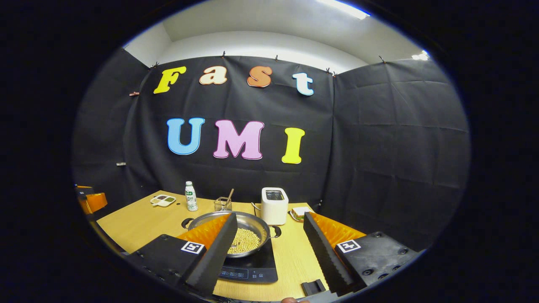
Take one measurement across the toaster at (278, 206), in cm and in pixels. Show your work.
Physical size ≈ 12.4 cm
Opposite edges: (261, 206), (288, 207)
Apparent size = √((288 - 261)² + (207 - 206)²) = 27 px
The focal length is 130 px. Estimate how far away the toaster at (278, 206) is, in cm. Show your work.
Depth = focal length · physical size / apparent size = 130 · 12.4 / 27 = 59.7 cm
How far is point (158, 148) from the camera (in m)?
0.830
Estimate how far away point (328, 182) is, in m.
1.103
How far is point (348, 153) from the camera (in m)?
0.958
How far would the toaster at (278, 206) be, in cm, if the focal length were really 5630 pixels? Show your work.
Depth = focal length · physical size / apparent size = 5630 · 12.4 / 27 = 2585.6 cm
